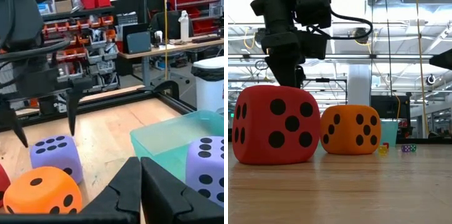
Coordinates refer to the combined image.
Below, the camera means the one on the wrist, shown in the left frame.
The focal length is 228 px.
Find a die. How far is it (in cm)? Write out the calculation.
Position in the image: (55, 156)
Edges: (33, 146), (80, 162)
Size in pixels = sqrt((80 - 33)^2 + (162 - 146)^2) = 50 px
Physical size ≈ 9.3 cm
Depth = focal length * physical size / size in pixels = 228 * 9.3 / 50 = 42.4 cm
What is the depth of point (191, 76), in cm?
404.9
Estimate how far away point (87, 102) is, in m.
0.82
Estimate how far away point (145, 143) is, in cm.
46.3
